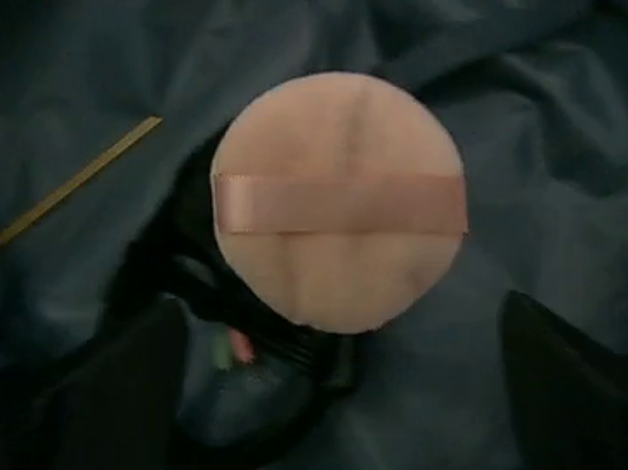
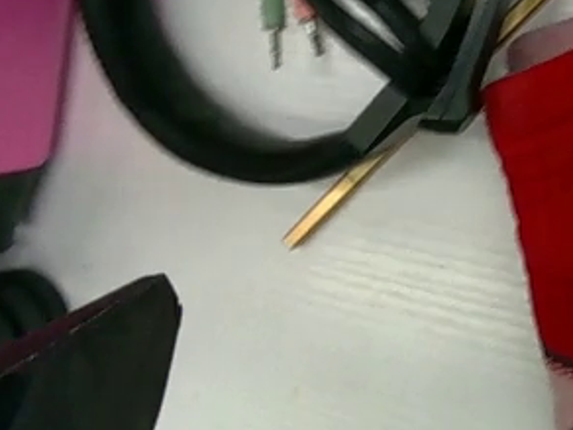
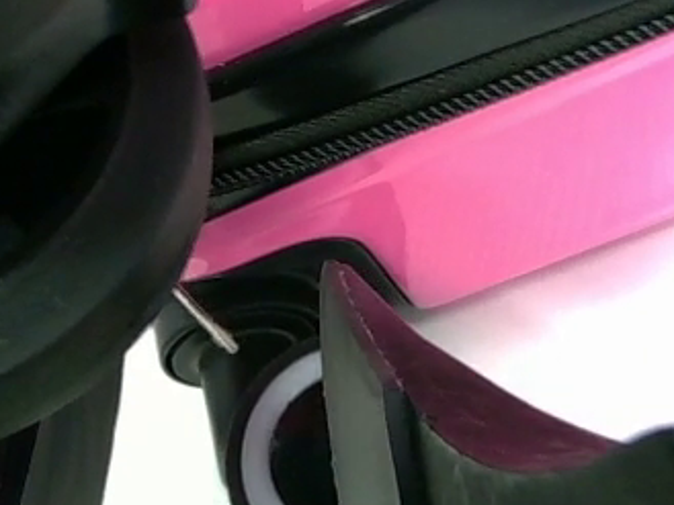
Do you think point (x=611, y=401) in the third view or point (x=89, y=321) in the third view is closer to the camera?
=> point (x=89, y=321) in the third view
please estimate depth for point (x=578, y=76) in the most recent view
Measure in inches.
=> approximately 5.0in
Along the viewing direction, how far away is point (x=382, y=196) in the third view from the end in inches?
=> approximately 6.6in
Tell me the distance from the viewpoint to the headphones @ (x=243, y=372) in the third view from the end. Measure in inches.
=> approximately 15.2in
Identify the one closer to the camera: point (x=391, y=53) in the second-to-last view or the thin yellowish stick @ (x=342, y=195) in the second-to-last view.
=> point (x=391, y=53) in the second-to-last view
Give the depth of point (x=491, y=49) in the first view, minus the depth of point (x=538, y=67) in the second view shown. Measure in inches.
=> 5.1in
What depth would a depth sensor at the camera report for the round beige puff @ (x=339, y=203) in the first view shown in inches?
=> approximately 6.7in
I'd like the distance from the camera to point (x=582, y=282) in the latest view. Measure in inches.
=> approximately 8.3in
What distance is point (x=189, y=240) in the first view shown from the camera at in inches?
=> approximately 15.4in
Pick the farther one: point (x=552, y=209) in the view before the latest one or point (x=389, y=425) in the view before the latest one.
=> point (x=389, y=425) in the view before the latest one
